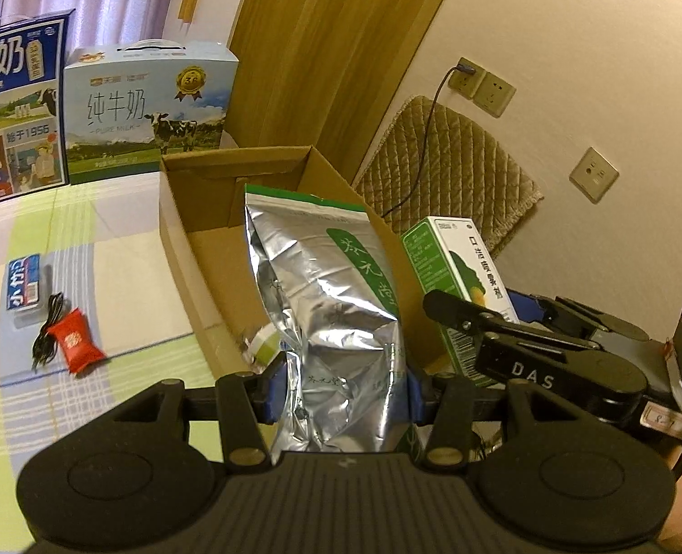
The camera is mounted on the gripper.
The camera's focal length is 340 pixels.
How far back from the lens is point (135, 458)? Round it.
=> 0.05 m
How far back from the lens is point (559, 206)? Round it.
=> 0.61 m
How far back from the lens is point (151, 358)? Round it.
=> 0.31 m
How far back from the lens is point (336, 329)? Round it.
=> 0.13 m
